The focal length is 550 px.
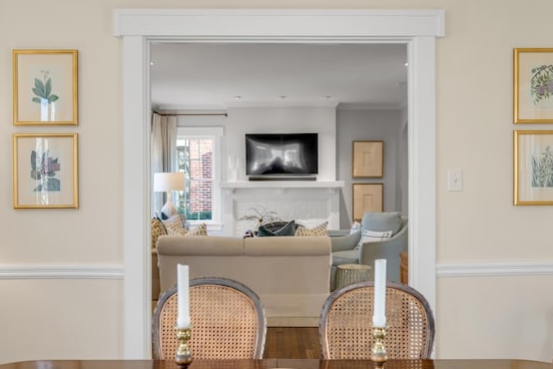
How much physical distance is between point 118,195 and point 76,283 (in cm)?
52

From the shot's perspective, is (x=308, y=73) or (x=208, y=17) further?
(x=308, y=73)

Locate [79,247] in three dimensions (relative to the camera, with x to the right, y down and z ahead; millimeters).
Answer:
(-1049, 334, 2917)

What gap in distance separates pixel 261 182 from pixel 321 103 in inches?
62.4

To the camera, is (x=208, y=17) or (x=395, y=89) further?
(x=395, y=89)

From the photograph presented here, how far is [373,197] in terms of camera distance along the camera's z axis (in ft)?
29.8

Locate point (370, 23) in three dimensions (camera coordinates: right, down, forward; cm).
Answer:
(49, -85, 291)

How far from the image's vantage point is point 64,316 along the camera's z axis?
291 centimetres

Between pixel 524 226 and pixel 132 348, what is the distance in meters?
2.20

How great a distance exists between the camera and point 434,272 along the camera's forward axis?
2913mm

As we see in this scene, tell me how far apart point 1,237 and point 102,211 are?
1.82ft

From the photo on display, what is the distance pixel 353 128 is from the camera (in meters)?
9.24

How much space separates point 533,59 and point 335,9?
109cm

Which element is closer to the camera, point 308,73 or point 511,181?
point 511,181

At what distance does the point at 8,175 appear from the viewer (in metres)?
2.91

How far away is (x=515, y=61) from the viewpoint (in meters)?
2.93

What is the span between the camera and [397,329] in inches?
73.6

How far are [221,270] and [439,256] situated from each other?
7.50 feet

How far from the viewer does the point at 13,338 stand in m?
2.90

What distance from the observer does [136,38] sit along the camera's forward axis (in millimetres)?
2894

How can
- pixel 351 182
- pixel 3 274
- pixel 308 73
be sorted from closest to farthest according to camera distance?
pixel 3 274 → pixel 308 73 → pixel 351 182

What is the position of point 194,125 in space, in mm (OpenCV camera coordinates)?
(-1382, -991, 9312)

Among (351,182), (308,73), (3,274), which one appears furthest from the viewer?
(351,182)
